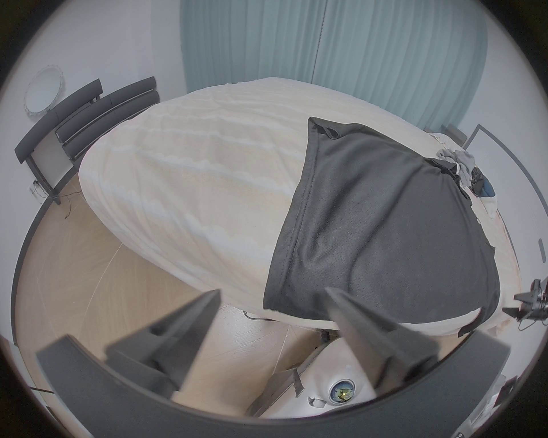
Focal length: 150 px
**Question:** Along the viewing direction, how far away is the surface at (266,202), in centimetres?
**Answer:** 14.7 centimetres

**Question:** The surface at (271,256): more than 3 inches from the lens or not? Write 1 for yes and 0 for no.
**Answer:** 1

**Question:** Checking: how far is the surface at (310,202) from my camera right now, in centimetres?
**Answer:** 14.6 centimetres

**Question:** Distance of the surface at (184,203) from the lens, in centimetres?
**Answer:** 13.7 centimetres

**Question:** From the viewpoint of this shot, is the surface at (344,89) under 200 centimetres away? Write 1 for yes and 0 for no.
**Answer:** 1

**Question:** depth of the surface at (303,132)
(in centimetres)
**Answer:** 24.7 centimetres

